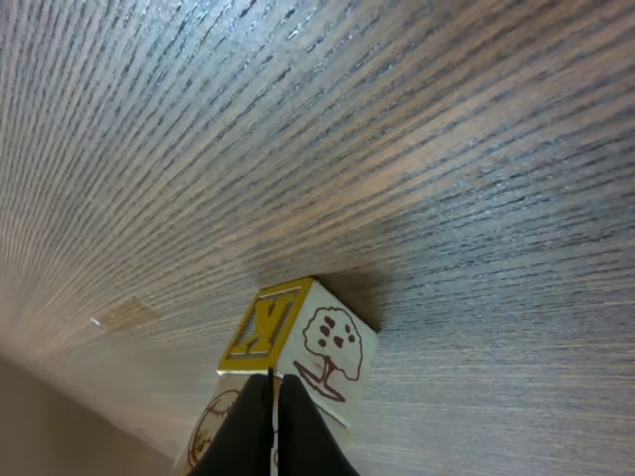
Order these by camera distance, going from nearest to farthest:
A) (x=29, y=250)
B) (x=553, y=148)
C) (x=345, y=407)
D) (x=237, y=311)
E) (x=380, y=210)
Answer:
(x=553, y=148) → (x=380, y=210) → (x=345, y=407) → (x=237, y=311) → (x=29, y=250)

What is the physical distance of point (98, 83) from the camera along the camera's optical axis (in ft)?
0.31

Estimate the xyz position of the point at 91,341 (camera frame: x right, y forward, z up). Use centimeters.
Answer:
(-17.1, 30.9, -7.9)

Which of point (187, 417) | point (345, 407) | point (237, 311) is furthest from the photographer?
point (187, 417)

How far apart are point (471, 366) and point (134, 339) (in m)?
0.20

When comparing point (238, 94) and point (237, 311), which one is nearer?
point (238, 94)

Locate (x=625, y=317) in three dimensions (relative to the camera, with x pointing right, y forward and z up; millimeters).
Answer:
(62, 92, -16)

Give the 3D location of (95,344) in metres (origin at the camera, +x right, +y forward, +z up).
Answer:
(-0.170, 0.313, -0.082)

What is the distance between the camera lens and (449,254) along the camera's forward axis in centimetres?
9.7

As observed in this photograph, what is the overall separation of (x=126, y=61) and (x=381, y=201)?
0.203ft

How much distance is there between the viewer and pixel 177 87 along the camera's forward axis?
88 millimetres

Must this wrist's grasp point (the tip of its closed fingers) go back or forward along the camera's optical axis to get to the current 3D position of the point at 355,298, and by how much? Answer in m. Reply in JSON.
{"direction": "forward", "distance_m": 0.029}

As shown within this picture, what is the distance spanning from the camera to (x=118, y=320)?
9.34 inches

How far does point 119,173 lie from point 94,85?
0.03 metres

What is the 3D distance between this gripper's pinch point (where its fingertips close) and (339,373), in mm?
27

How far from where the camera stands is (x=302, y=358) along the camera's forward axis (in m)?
0.11

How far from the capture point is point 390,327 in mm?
129

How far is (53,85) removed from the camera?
101 millimetres

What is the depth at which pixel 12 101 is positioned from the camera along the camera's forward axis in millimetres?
113

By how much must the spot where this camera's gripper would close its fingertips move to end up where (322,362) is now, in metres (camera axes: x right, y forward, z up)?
(0.011, 0.020, 0.002)

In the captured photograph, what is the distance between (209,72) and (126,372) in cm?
33.3

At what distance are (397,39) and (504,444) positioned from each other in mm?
152

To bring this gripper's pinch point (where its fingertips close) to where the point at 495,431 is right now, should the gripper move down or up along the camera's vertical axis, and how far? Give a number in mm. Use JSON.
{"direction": "down", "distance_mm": 34}

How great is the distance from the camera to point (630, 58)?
0.190 ft

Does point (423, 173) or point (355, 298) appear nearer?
point (423, 173)

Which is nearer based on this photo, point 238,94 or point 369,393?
point 238,94

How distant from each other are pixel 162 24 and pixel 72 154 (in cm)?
6.5
